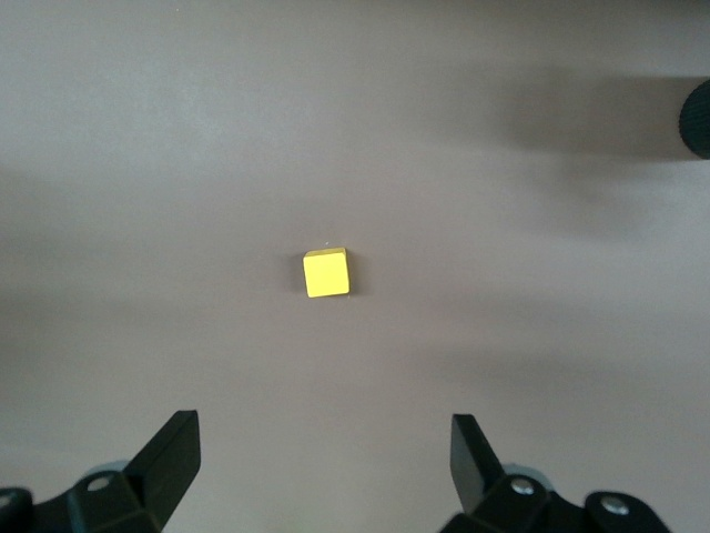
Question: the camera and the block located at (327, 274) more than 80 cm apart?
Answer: No.

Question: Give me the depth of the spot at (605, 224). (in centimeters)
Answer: Around 54 cm.

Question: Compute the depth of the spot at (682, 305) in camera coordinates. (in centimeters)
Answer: Around 56 cm.

